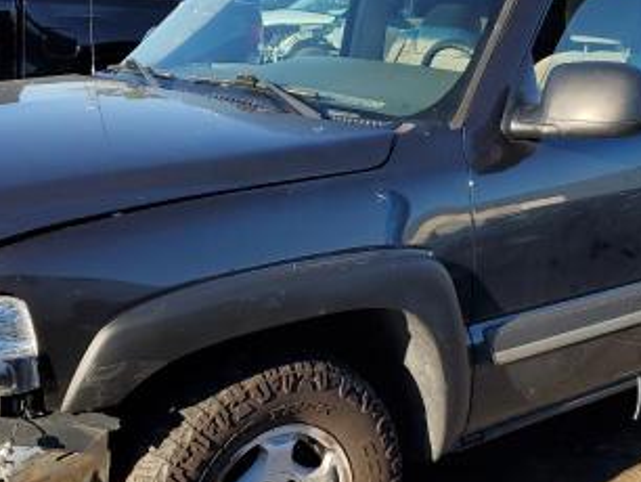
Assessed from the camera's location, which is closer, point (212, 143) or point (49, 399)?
point (49, 399)

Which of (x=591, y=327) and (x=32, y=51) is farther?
(x=32, y=51)

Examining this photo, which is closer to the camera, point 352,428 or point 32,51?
point 352,428

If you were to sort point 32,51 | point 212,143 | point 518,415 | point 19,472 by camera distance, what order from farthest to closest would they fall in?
point 32,51
point 518,415
point 212,143
point 19,472

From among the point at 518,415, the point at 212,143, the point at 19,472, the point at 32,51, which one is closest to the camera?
the point at 19,472

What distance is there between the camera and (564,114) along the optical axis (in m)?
3.02

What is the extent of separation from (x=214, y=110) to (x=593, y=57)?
1.30 metres

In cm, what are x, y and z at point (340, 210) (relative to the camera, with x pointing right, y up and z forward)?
(5, 7, 274)

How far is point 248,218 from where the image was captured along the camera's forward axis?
2591 millimetres

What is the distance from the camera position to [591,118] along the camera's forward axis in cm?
299

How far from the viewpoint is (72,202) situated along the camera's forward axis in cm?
244

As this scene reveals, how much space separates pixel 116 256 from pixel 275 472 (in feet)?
2.37

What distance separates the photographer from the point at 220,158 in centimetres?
269

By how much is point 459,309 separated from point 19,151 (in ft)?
3.86

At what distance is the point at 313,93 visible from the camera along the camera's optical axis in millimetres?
3326

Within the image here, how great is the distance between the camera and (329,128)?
9.78 feet

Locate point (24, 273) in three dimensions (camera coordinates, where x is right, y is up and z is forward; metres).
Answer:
(-0.60, -0.07, 2.30)

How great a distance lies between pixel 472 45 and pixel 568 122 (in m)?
0.40

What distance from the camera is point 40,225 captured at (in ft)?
7.77

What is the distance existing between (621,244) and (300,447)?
1219 millimetres

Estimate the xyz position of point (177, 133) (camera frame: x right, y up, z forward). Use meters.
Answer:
(-0.36, 0.27, 2.88)

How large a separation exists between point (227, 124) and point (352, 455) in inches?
36.1

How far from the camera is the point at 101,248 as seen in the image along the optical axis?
239 cm
